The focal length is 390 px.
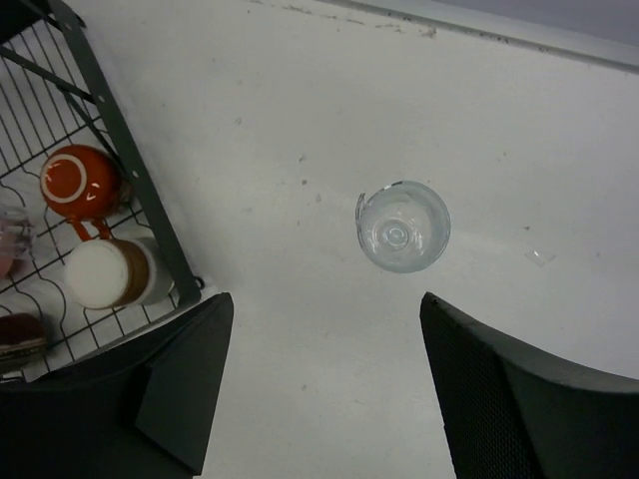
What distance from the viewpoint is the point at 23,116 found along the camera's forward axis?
48.9 centimetres

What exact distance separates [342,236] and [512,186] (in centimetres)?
19.0

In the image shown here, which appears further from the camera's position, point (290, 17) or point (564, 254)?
point (290, 17)

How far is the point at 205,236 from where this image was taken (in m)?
0.461

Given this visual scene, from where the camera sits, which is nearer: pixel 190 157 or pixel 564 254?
pixel 564 254

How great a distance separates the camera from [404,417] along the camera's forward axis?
0.428 metres

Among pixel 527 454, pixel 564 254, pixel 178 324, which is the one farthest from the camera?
pixel 564 254

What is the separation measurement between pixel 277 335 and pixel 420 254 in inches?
7.29

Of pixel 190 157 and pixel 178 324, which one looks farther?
pixel 190 157

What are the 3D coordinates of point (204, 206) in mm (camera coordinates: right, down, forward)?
(-145, -47, 462)

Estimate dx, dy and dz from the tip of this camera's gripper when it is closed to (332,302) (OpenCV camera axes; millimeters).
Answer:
(8, 46, 291)

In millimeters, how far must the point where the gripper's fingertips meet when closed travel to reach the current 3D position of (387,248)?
292

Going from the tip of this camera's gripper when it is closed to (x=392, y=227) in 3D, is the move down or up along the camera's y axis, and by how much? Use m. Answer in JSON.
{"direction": "up", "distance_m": 0.038}

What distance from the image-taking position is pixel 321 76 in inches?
17.58

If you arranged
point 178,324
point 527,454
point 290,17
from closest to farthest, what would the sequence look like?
point 527,454
point 178,324
point 290,17

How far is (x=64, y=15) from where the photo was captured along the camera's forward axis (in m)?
0.447

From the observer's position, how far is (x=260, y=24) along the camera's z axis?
457 millimetres

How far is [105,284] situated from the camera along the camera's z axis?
0.356 metres

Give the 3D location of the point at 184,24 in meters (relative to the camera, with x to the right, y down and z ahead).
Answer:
(-0.173, -0.267, 0.469)

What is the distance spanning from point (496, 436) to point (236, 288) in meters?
0.400

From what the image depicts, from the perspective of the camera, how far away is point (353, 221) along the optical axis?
439 millimetres

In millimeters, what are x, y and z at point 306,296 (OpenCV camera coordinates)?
(-24, 58, 445)

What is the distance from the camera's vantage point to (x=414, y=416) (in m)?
0.427

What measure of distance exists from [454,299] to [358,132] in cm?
21.3

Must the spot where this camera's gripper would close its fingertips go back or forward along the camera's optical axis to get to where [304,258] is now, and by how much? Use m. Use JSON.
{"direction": "forward", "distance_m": 0.296}

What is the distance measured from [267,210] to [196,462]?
360 millimetres

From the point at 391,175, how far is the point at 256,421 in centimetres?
32.0
